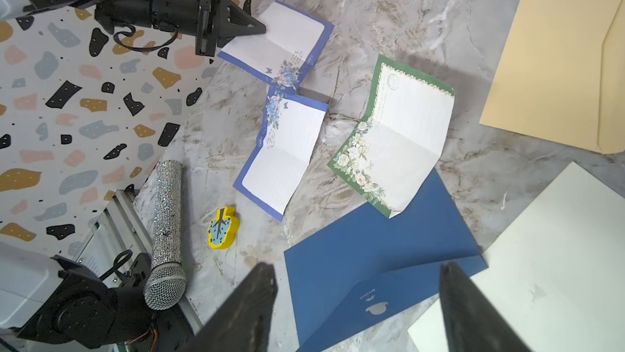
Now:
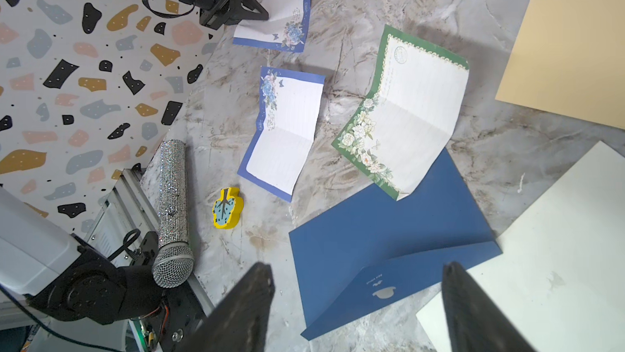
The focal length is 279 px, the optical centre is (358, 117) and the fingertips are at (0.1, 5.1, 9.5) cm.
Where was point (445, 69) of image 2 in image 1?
[433, 95]
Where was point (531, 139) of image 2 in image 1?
[512, 160]
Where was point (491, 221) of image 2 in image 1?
[478, 237]
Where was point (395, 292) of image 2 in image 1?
[388, 308]
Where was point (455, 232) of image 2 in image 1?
[443, 247]
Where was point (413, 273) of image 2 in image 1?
[405, 288]
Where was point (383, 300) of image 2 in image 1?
[376, 316]
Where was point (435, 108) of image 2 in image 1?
[425, 131]
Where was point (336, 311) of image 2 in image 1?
[329, 328]
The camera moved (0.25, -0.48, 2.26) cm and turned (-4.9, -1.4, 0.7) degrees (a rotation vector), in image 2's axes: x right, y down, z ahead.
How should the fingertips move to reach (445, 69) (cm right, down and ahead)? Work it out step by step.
Same point in image 1: (433, 95)
Lens distortion: small
Without the rotation = (433, 95) rotated by (4.9, 1.4, -0.7) degrees = (441, 70)
Disparity in x = 441 - 445 = -4 px, too small to triangulate
Depth by eye ≈ 28.5 cm
Right of the camera ≈ 8.9 cm
Down from the camera ≈ -4.6 cm
From the fingertips = (right, down, depth) - fingertips = (8.9, -4.6, 28.5) - (0.1, 5.1, 9.5) = (8.8, -9.7, 19.0) cm
Between the fingers? no
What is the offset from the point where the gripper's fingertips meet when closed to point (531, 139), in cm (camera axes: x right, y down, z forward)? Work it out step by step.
Same point in image 1: (512, 160)
Lens distortion: small
Without the rotation = (512, 160) rotated by (4.9, 1.4, -0.7) degrees = (520, 134)
Disparity in x = 520 - 531 = -11 px
Pixels from centre = 520 - 358 = 162 px
Depth = (focal length × move right - pixels from centre × move ahead) / disparity = (279 × 0.25 - 162 × 2.26) / (-11) = (69.75 - 366.12) / (-11) = -296.37 / (-11) = 26.9 cm
Right of the camera = (x - centre x) × depth / focal length = (531 - 358) × 26.9 / 279 = 16.7 cm
Down from the camera = (y - centre y) × depth / focal length = (139 - 117) × 26.9 / 279 = 2.1 cm
From the fingertips = (right, down, depth) - fingertips = (16.7, 2.1, 26.9) - (0.1, 5.1, 9.5) = (16.6, -3.0, 17.4) cm
Between the fingers? no
